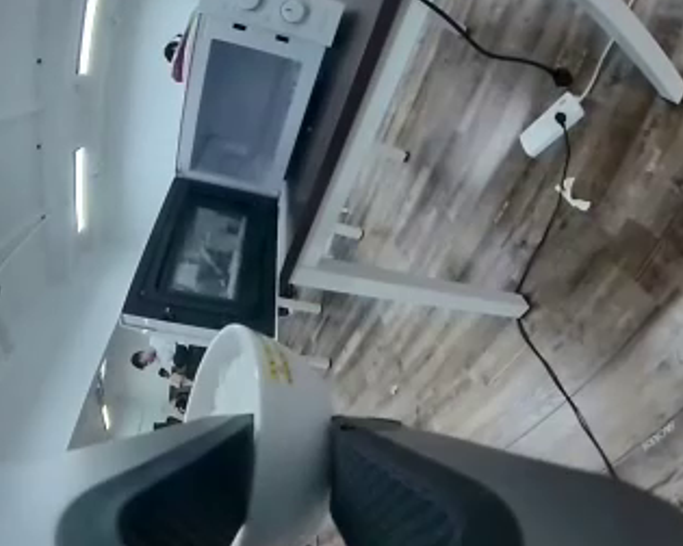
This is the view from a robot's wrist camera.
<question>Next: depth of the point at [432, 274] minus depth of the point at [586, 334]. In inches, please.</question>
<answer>25.0 in</answer>
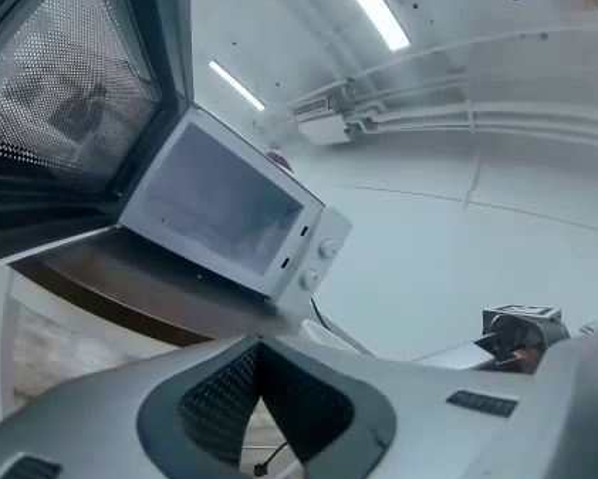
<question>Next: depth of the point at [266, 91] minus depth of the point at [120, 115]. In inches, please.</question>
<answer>132.1 in</answer>
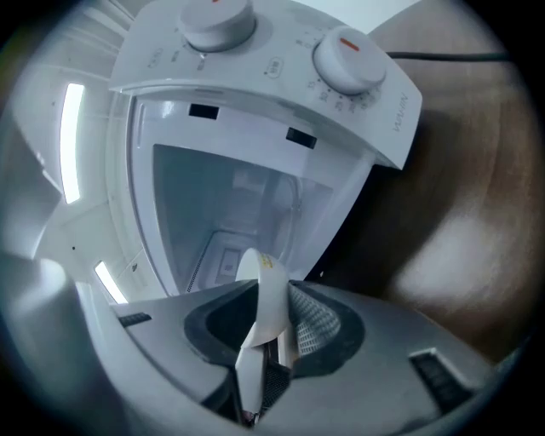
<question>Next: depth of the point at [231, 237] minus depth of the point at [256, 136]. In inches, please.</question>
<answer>13.3 in</answer>
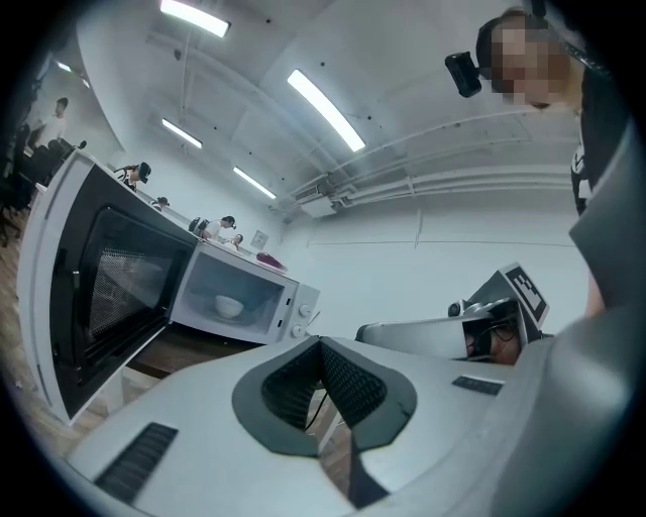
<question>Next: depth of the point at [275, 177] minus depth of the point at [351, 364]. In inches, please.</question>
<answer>138.9 in</answer>
